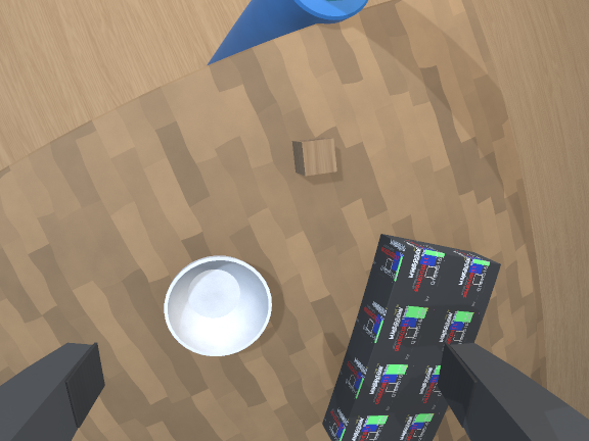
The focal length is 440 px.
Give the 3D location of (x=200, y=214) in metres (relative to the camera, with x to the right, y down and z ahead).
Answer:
(-0.086, -0.005, 0.395)

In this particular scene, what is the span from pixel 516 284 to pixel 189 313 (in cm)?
41.8

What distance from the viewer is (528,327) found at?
1.832 feet

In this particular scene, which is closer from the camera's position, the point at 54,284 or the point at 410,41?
the point at 54,284

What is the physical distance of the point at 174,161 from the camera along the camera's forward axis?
37.8 centimetres

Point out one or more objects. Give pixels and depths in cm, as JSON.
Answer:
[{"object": "bowl", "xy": [218, 305], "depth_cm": 41.4}, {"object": "box", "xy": [406, 342], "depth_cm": 43.1}, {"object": "block", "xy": [314, 156], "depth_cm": 38.3}]

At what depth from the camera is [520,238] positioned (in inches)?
20.33

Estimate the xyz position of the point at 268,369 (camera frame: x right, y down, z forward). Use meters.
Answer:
(-0.027, 0.159, 0.449)

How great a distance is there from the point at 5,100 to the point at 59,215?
3.079 ft

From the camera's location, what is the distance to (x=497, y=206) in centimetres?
49.3

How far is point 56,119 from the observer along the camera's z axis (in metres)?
1.06

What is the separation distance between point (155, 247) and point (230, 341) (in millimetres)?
113

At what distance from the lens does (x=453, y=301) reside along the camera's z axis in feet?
1.44

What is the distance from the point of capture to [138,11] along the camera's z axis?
1066 millimetres

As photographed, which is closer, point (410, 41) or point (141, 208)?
point (141, 208)

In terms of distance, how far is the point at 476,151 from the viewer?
0.47 metres

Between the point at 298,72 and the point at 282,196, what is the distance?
0.12 meters
